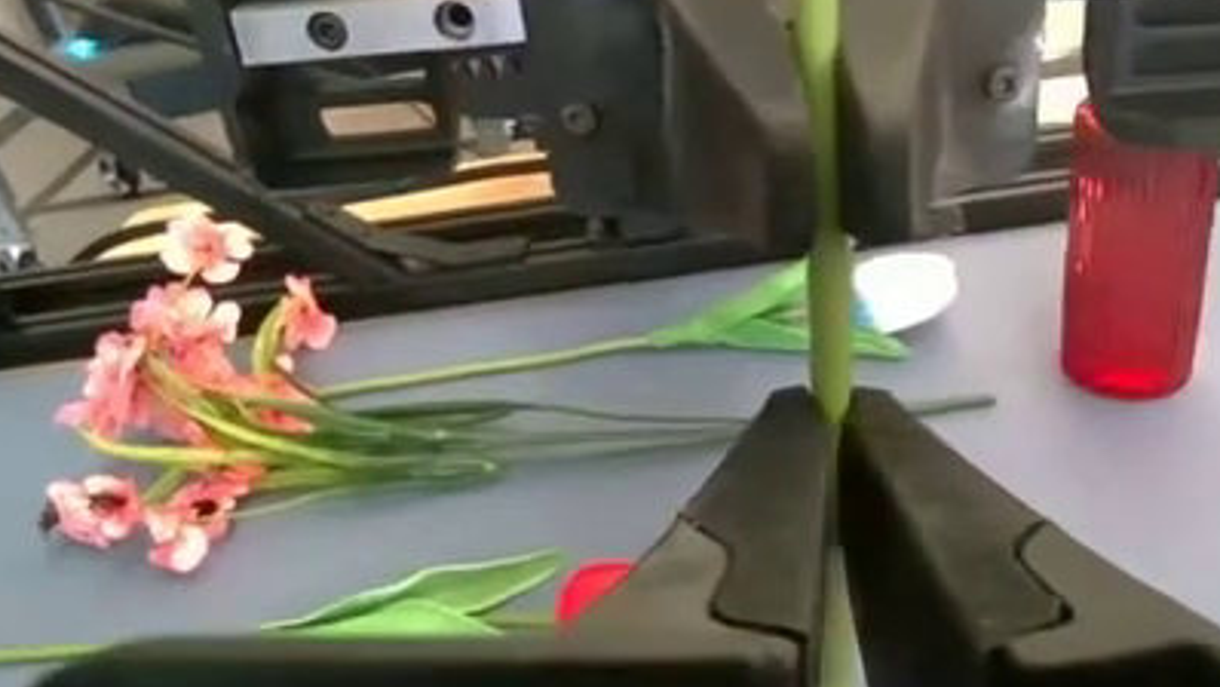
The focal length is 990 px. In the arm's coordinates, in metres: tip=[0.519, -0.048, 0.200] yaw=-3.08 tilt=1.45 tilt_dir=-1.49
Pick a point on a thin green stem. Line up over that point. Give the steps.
Thin green stem: at (810, 19)
Where the gripper would land: (841, 441)
Gap right in the picture ≈ 0.001 m
Gap up in the picture ≈ 0.007 m
Picture right, in the arm's axes = (cos(yaw), sin(yaw)) = (cos(-3.08), sin(-3.08)) = (-0.998, -0.062)
Picture up, in the arm's axes = (-sin(yaw), cos(yaw)) = (0.062, -0.998)
Move = gap right × picture right + gap up × picture up = 0.001 × (-0.998, -0.062) + 0.007 × (0.062, -0.998) = (-0.001, -0.007) m
New position = tip + move = (0.519, -0.048) + (-0.001, -0.007) = (0.518, -0.055) m
Distance to move = √((-0.001)² + (-0.007)²) = 0.007 m
Lined up already (within 0.02 m)? 0.007 < 0.02, so yes
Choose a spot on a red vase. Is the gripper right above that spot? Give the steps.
Red vase: at (1141, 246)
Where the gripper would land: (841, 441)
Gap right in the picture ≈ 0.117 m
Gap up in the picture ≈ 0.231 m
Picture right, in the arm's axes = (cos(yaw), sin(yaw)) = (cos(-3.08), sin(-3.08)) = (-0.998, -0.062)
Picture up, in the arm's axes = (-sin(yaw), cos(yaw)) = (0.062, -0.998)
Move = gap right × picture right + gap up × picture up = 0.117 × (-0.998, -0.062) + 0.231 × (0.062, -0.998) = (-0.102, -0.238) m
New position = tip + move = (0.519, -0.048) + (-0.102, -0.238) = (0.417, -0.286) m
Distance to move = √((-0.102)² + (-0.238)²) = 0.259 m
Lined up (within 0.02 m)? 0.259 ≥ 0.02, so no
